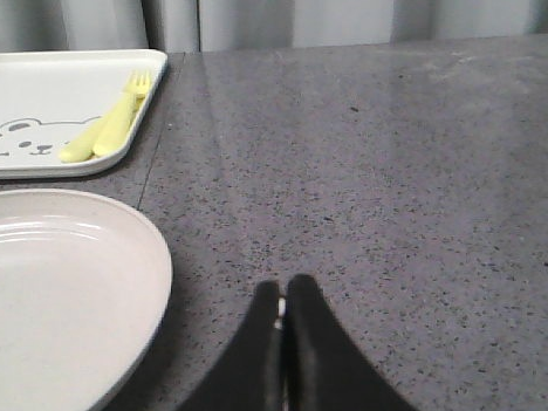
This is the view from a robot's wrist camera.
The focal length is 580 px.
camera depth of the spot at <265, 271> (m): 0.33
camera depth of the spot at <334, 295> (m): 0.31
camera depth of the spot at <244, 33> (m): 0.68
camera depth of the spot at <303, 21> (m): 0.68
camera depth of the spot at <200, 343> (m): 0.29
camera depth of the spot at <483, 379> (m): 0.26
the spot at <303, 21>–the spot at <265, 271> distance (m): 0.44
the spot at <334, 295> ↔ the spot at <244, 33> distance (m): 0.46
